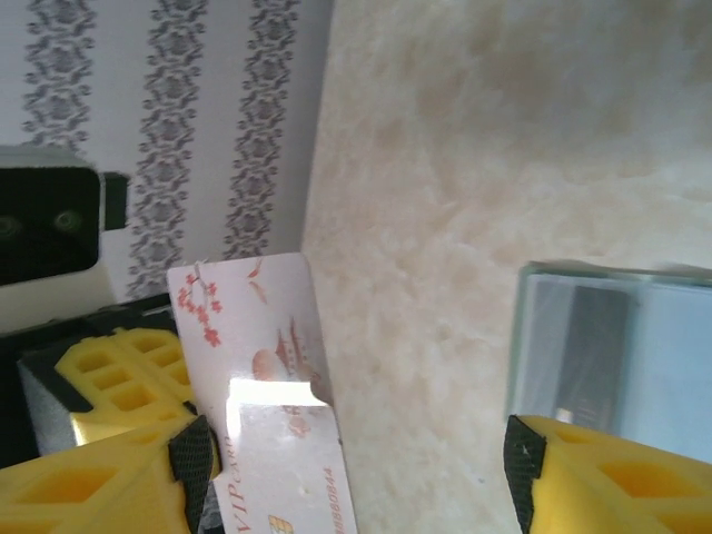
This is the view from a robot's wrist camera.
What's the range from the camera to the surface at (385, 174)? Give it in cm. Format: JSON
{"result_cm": 46.3}
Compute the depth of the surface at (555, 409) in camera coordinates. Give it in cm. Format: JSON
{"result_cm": 25.1}
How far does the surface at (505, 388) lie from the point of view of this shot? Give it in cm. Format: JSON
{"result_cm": 29.6}
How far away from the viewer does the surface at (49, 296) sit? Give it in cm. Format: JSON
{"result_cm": 16.7}
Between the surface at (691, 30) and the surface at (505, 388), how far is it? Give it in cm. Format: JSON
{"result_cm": 22.2}
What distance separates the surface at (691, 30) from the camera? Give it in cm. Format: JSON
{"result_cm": 20.9}
